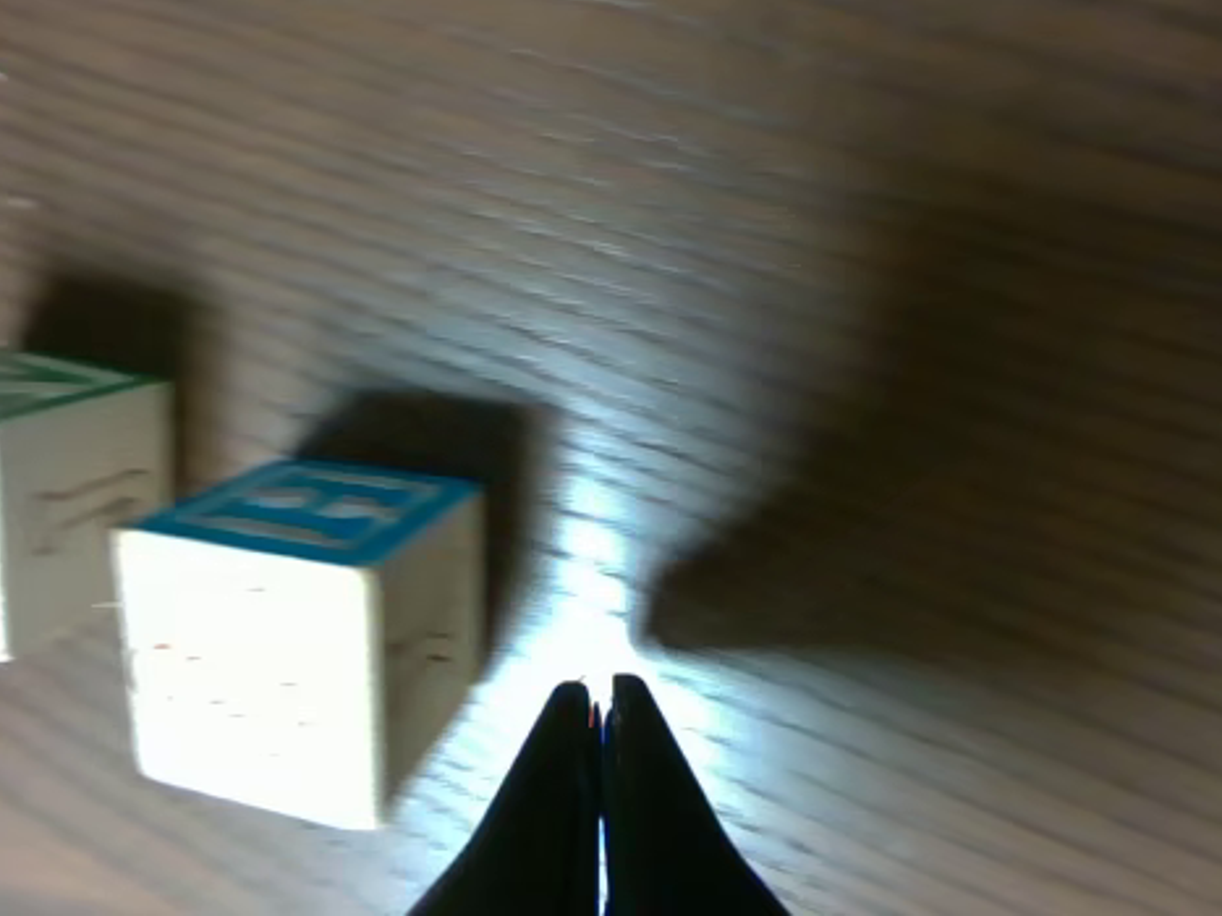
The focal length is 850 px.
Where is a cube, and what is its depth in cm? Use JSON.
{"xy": [299, 579], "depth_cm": 8.4}
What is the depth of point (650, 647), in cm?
10.6
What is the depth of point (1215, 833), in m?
0.09
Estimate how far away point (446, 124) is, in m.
0.10
